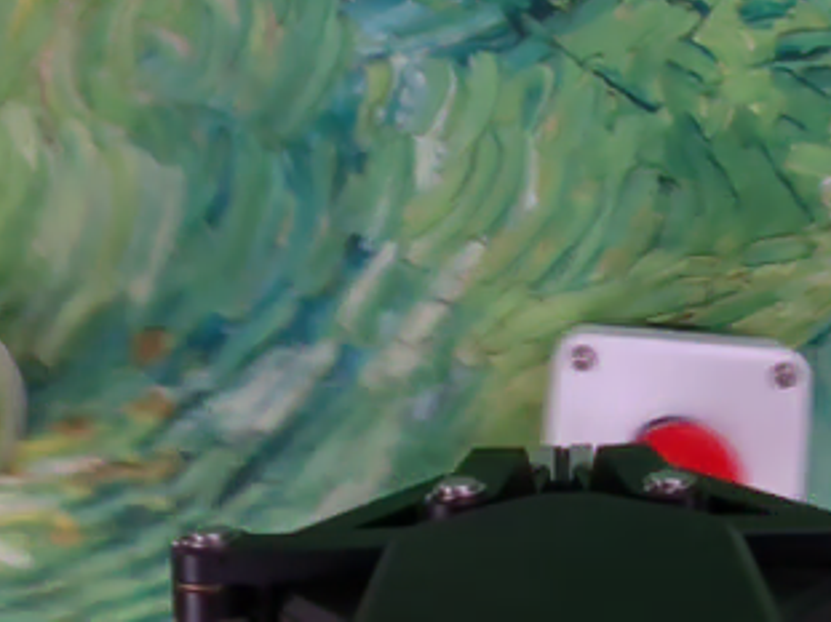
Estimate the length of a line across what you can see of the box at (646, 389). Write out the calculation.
Actual span: about 7.4 cm
Edge pixels: (552, 368), (807, 426)
Span in pixels = sqrt((807 - 552)^2 + (426 - 368)^2) = 262 px
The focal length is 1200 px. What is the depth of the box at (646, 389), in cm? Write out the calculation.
Depth = focal length * actual span / span in pixels = 1200 * 7.4 / 262 = 33.9 cm
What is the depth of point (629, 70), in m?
0.419
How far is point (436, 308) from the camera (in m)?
0.414
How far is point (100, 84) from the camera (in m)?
0.422
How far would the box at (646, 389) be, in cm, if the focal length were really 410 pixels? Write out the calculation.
Depth = focal length * actual span / span in pixels = 410 * 7.4 / 262 = 11.6 cm
